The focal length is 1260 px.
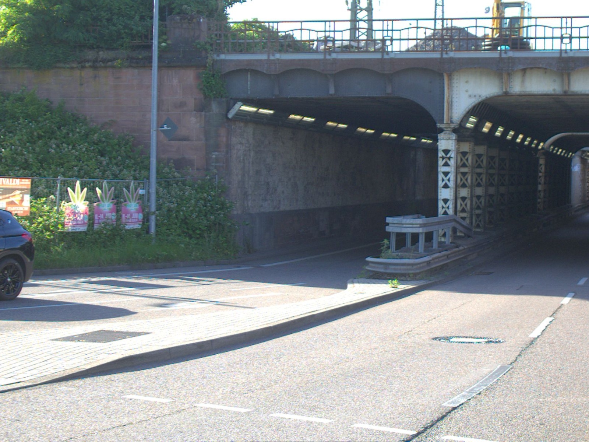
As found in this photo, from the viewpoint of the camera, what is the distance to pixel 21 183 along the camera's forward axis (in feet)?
89.2

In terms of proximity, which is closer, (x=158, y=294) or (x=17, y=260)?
(x=17, y=260)

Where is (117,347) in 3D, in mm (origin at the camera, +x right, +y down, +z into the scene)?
(-1750, 1248, 12502)

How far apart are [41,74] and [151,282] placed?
13.1 metres

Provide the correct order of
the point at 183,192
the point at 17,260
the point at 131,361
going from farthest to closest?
the point at 183,192, the point at 17,260, the point at 131,361

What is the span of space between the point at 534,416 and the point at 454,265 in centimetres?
2088

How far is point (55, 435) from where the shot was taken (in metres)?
8.25

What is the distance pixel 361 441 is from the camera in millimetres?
8400

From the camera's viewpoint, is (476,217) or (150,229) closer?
(150,229)

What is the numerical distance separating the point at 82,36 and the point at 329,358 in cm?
2444

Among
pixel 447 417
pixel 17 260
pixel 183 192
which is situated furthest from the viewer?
pixel 183 192

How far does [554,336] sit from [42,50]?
23.7m

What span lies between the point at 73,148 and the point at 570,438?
87.8 feet

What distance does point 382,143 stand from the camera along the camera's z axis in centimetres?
5348

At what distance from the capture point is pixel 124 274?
27.9m

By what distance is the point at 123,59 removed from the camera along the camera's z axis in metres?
35.7

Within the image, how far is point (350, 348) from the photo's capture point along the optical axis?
14.0m

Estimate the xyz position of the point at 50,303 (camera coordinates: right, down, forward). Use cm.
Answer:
(-384, 129, 1987)

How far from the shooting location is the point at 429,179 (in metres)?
64.8

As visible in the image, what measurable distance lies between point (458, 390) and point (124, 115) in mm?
26234

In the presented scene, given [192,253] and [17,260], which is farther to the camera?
[192,253]

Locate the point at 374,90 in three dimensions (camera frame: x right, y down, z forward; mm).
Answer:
(2210, -3547, 34573)

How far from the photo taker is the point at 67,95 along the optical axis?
36349 millimetres
